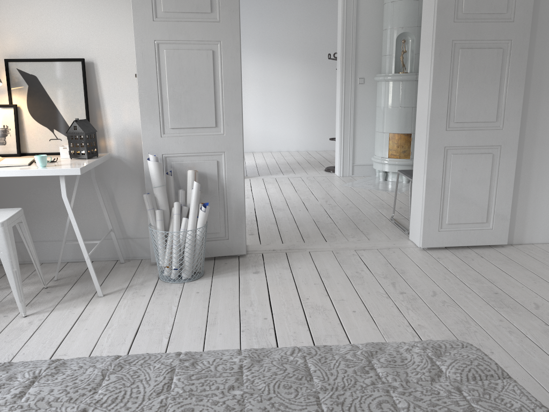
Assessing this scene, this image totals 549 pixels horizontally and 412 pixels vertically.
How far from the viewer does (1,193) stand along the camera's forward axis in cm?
326

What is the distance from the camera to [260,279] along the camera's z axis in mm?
3045

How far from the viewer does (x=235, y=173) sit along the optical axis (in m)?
3.29

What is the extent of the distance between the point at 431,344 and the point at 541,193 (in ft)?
9.66

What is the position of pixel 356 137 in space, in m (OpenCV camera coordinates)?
(1.11, -0.90, 6.44)

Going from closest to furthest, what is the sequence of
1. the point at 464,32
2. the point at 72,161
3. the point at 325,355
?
the point at 325,355 < the point at 72,161 < the point at 464,32

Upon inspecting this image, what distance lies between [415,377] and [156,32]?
8.70 ft

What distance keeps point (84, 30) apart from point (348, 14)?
3910 mm

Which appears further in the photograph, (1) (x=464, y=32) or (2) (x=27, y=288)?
(1) (x=464, y=32)

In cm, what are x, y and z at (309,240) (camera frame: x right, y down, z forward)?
(28, 29, 383)

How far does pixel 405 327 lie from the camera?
241 centimetres

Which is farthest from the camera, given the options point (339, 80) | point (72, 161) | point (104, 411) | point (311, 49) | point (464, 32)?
point (311, 49)

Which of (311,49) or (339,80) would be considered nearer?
(339,80)

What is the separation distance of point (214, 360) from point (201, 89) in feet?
7.73

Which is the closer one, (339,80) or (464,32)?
(464,32)

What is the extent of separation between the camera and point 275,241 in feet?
12.5

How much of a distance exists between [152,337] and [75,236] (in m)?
1.37

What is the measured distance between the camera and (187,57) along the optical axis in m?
3.05

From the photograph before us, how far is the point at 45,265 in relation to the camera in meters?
3.33

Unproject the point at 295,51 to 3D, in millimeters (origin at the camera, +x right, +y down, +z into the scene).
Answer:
(381, -2827, 8782)

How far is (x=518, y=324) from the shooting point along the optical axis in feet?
7.99

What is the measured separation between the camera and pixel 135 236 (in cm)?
341

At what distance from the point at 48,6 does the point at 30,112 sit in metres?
0.68
